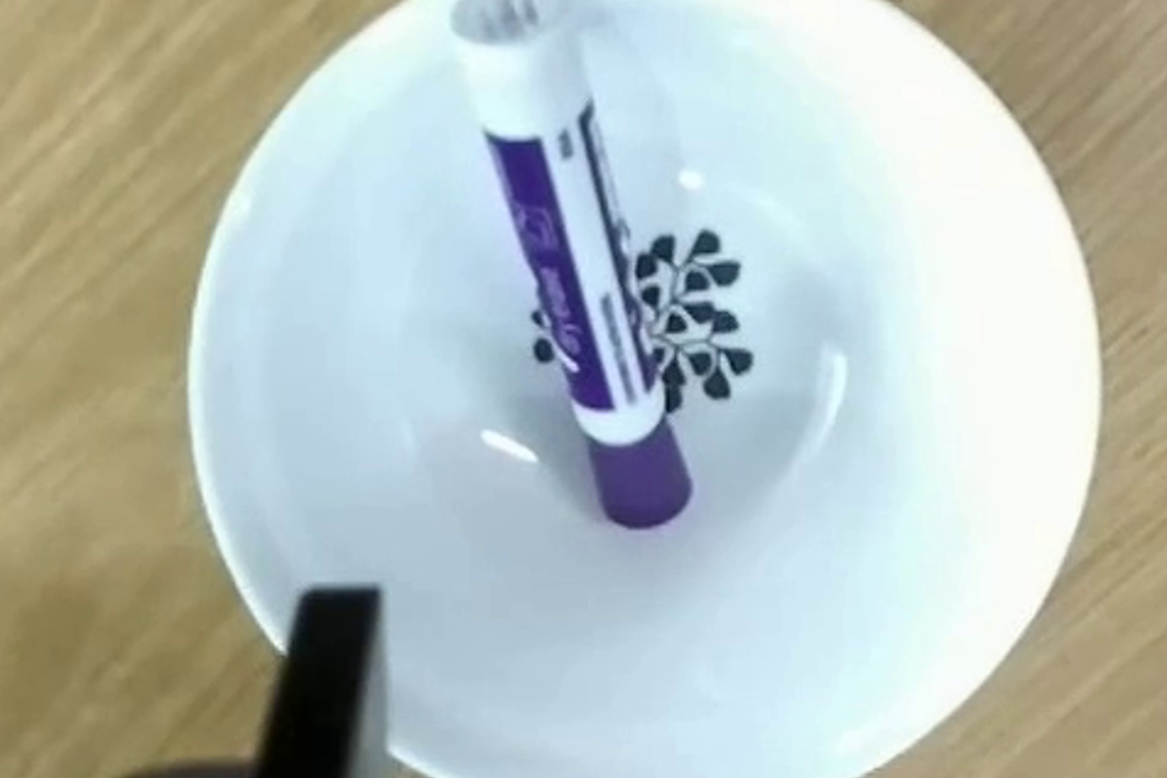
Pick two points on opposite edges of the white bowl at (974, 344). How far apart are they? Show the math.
Real size ≈ 14.7 cm
Edge pixels: (311, 76), (984, 682)
Size in pixels = √((984 − 311)² + (682 − 76)²) = 906 px
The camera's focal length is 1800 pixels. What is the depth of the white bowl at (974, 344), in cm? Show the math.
Depth = focal length × real size ÷ size in pixels = 1800 × 14.7 ÷ 906 = 29.2 cm
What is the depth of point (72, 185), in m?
0.351
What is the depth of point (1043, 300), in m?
0.286
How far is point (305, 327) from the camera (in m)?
0.312
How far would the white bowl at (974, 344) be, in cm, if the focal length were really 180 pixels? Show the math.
Depth = focal length × real size ÷ size in pixels = 180 × 14.7 ÷ 906 = 2.9 cm
